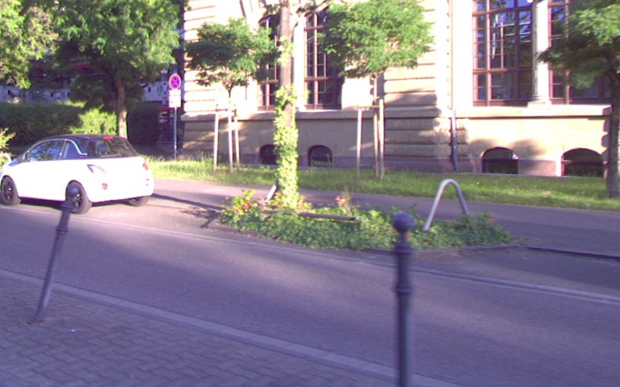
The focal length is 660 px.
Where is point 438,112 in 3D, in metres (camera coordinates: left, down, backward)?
(-3.81, -2.39, -20.46)

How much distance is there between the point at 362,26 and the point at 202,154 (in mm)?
11982

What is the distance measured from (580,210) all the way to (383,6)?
6631 millimetres

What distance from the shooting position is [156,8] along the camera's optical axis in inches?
692

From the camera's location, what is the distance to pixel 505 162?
20832mm

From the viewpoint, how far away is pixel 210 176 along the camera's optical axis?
63.5 ft

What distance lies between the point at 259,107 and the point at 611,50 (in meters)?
13.4

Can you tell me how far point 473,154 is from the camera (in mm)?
21056

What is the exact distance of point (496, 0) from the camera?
21243mm

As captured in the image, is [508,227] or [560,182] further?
[560,182]

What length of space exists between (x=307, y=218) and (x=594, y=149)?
12.3 m

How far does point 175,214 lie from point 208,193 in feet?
10.6

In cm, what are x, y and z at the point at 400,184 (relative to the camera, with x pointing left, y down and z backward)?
(-213, -25, -1642)

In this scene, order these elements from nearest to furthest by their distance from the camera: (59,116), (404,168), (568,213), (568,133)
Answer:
1. (568,213)
2. (568,133)
3. (404,168)
4. (59,116)

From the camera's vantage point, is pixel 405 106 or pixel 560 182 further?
pixel 405 106

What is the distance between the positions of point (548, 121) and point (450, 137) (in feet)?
9.12

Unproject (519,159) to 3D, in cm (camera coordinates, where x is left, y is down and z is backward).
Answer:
(-607, -101, -2044)

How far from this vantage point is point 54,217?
1185 centimetres

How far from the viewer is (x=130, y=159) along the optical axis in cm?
1249

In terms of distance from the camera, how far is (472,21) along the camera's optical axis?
69.4ft

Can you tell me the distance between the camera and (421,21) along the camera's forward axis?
16.1 meters

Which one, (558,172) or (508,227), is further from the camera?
(558,172)

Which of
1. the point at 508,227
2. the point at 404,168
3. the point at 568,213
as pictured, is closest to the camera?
the point at 508,227
